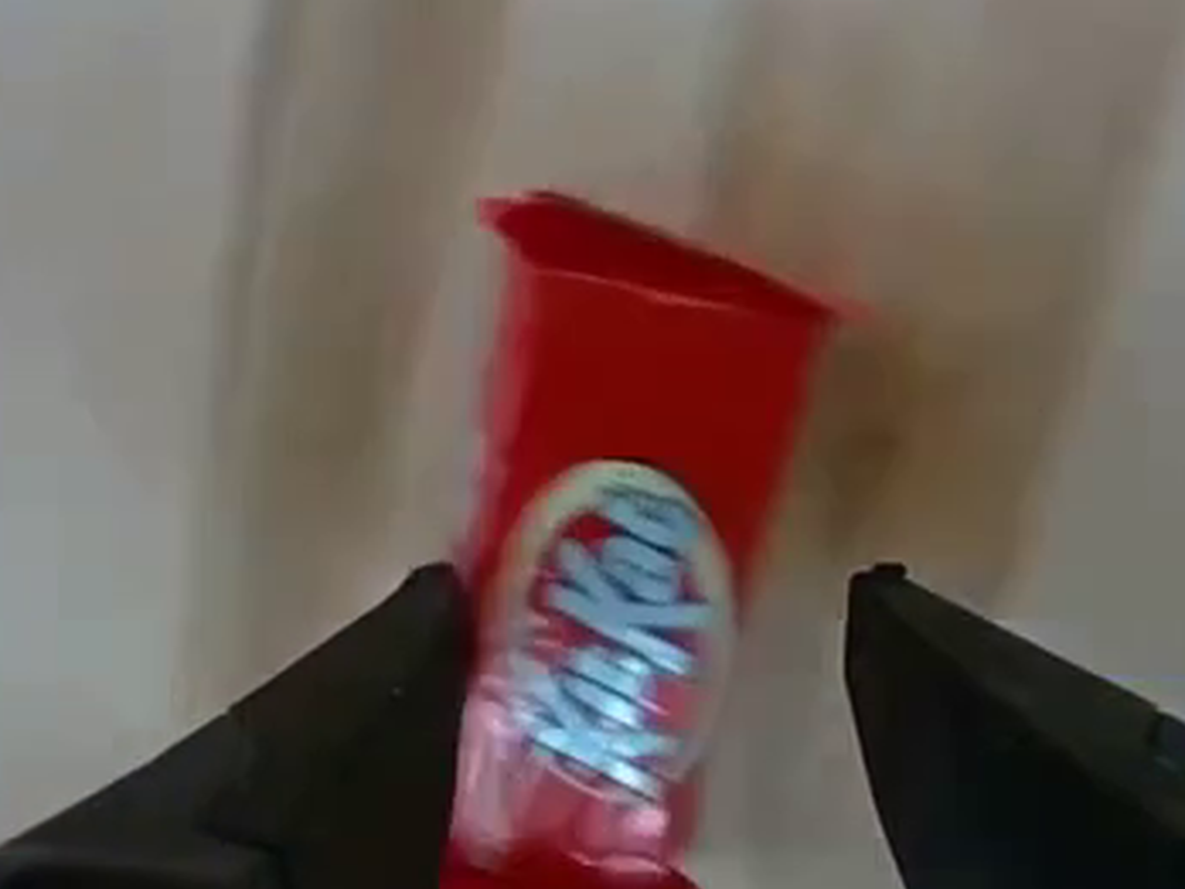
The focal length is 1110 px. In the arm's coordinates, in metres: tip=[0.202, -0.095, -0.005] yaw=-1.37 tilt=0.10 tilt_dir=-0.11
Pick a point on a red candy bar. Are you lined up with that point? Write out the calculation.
Red candy bar: at (658, 342)
Going straight down, the gripper lands at: (660, 618)
Gap right in the picture ≈ -0.001 m
Gap up in the picture ≈ 0.028 m
Picture right, in the arm's axes = (cos(yaw), sin(yaw)) = (cos(-1.37), sin(-1.37)) = (0.199, -0.980)
Picture up, in the arm's axes = (-sin(yaw), cos(yaw)) = (0.980, 0.199)
Move = gap right × picture right + gap up × picture up = -0.001 × (0.199, -0.980) + 0.028 × (0.980, 0.199) = (0.027, 0.007) m
Target = tip + move = (0.202, -0.095) + (0.027, 0.007) = (0.229, -0.088) m
Distance to move = √(0.027² + 0.007²) = 0.028 m
Lined up (within 0.02 m)? 0.028 ≥ 0.02, so no
